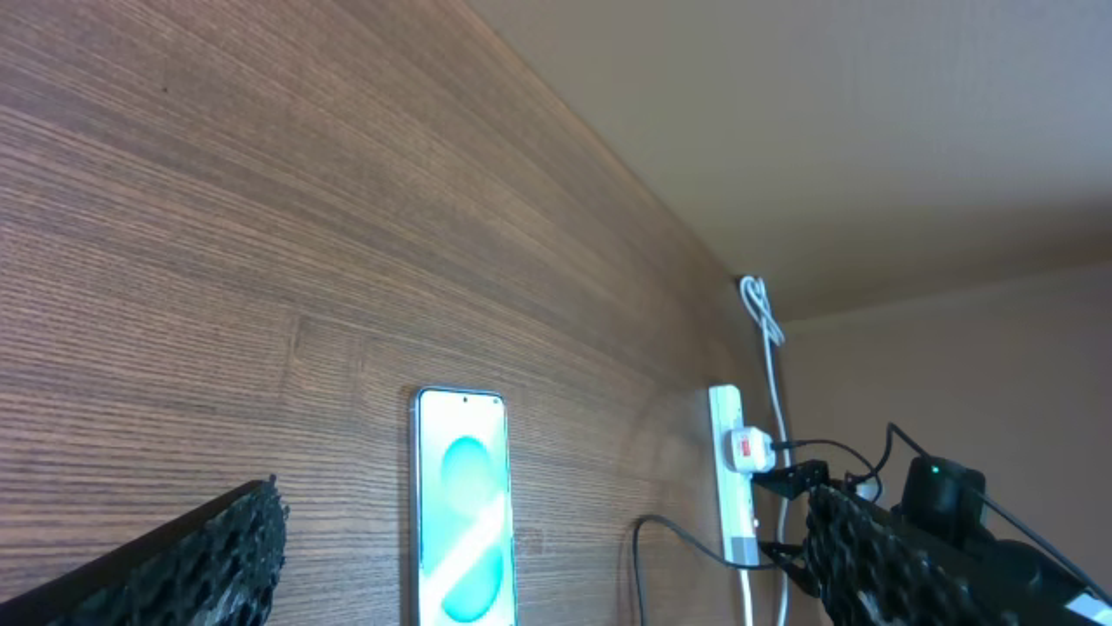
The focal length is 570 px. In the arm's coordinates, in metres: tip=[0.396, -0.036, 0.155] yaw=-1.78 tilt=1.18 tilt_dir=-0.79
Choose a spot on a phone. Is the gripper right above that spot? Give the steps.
Phone: at (464, 581)
Going straight down, the gripper lands at: (144, 536)
Error right in the picture ~ 0.149 m
Error up in the picture ~ -0.014 m
Picture right, in the arm's axes = (cos(yaw), sin(yaw)) = (cos(-1.78), sin(-1.78)) = (-0.208, -0.978)
Picture up, in the arm's axes = (-sin(yaw), cos(yaw)) = (0.978, -0.208)
Move = error right * picture right + error up * picture up = 0.149 * (-0.208, -0.978) + (-0.014) * (0.978, -0.208) = (-0.045, -0.143) m
Goal = tip + move = (0.396, -0.036) + (-0.045, -0.143) = (0.351, -0.179) m
Distance to move = sqrt((-0.045)**2 + (-0.143)**2) = 0.150 m
Lined up (within 0.02 m)? 0.150 >= 0.02, so no
